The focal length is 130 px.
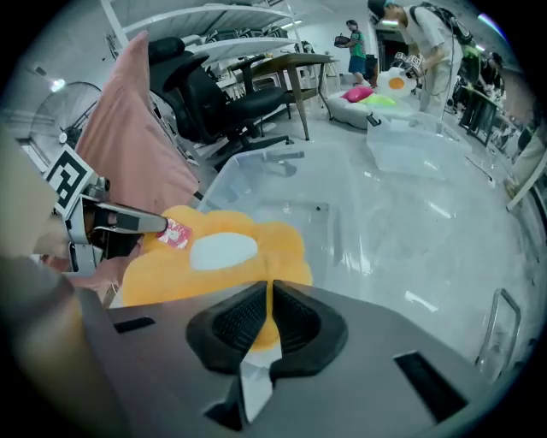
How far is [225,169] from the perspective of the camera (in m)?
0.466

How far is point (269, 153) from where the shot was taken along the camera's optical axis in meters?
0.467

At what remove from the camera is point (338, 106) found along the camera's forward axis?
89.6cm

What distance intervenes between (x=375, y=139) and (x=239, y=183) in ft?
2.755

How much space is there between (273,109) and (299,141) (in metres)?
0.565

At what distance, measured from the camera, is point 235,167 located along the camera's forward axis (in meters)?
0.513

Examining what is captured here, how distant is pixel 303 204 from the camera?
0.616m

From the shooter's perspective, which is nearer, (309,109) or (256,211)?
(256,211)

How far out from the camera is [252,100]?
42.4cm

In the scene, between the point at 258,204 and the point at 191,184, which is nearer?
the point at 191,184

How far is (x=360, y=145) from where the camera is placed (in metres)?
0.779

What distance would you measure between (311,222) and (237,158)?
1.380ft

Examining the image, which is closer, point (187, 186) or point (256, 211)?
point (187, 186)

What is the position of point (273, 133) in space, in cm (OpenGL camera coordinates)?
(2.1, 87.9, -123.1)

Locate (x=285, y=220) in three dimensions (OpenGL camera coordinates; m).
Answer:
(0.065, -0.016, -0.599)

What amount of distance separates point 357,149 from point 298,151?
0.670 meters

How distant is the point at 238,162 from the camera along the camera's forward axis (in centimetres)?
52.3

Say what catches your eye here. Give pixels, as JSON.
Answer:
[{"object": "pillow", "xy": [217, 252]}, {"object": "bin", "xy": [291, 185]}]
